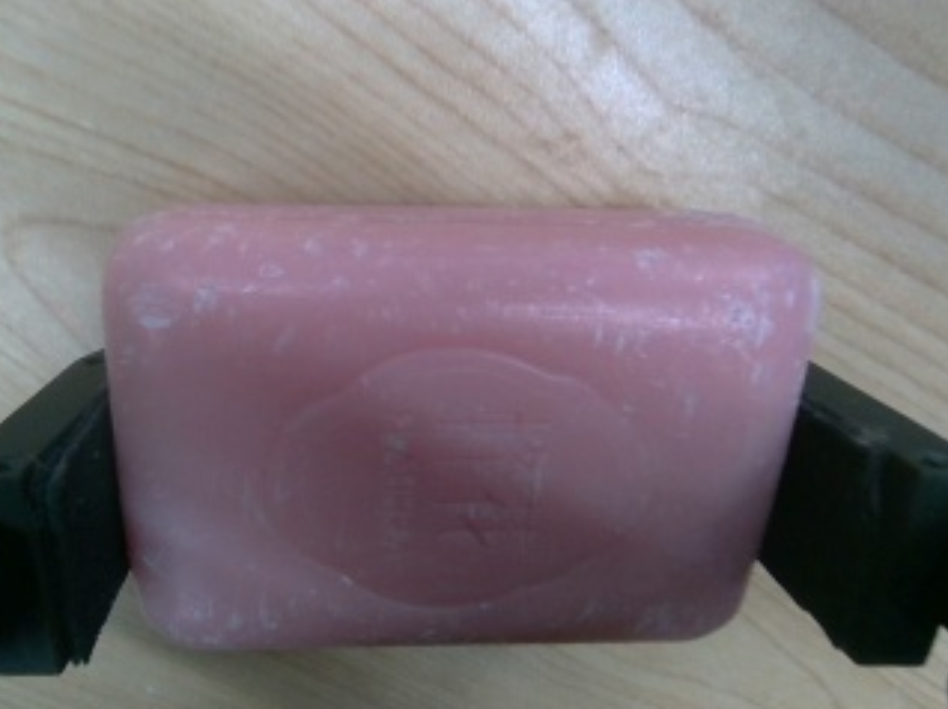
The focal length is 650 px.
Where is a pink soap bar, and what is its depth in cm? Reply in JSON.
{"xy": [454, 403], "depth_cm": 6.6}
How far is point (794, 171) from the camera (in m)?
0.090
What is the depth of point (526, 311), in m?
0.063
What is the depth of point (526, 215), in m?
0.069
